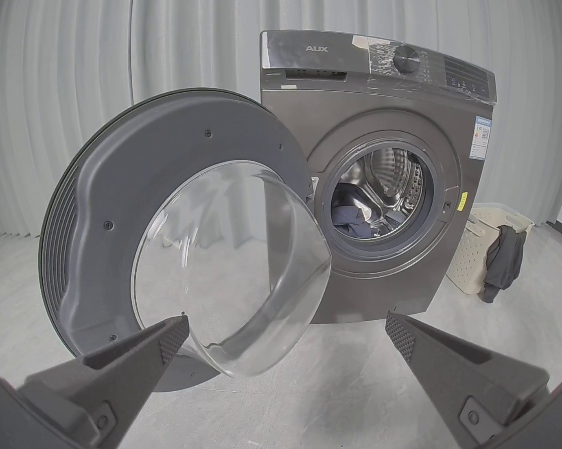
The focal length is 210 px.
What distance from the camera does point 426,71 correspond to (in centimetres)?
32.2

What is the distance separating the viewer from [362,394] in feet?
1.584

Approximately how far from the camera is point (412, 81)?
0.334m

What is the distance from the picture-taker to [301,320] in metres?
0.339

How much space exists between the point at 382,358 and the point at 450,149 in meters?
0.641

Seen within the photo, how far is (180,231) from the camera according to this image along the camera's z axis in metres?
0.208

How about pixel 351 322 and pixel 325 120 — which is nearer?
pixel 325 120

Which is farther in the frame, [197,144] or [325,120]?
[325,120]

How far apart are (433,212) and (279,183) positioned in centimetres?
44.7

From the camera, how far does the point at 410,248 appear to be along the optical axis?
0.550m

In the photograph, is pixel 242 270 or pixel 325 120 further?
pixel 325 120

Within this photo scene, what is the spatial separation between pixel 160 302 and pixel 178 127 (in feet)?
0.602

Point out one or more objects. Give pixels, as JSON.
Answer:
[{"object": "drum", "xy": [361, 212]}]

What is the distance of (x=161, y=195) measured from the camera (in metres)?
0.180

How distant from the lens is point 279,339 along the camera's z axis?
32.9 cm

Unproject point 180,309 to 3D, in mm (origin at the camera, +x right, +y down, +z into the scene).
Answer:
(-123, 105, 237)

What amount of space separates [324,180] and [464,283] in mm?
862

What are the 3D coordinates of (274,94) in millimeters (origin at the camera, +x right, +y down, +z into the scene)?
(-12, -256, 371)
